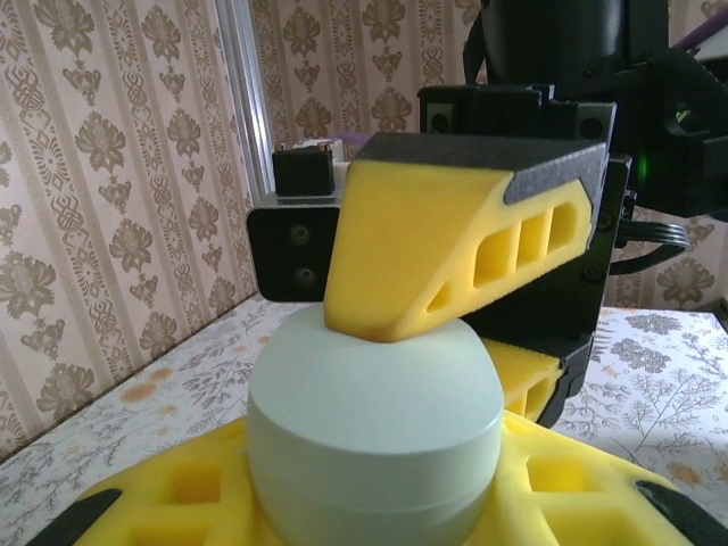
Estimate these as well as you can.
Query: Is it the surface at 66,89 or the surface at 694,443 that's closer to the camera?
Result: The surface at 694,443
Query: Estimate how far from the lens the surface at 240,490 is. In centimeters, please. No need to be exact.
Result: 6 centimetres
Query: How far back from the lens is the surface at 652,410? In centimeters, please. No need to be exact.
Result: 42 centimetres
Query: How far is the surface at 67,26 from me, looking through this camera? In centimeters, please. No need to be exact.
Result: 51 centimetres
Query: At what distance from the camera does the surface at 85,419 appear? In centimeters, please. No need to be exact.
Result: 50 centimetres
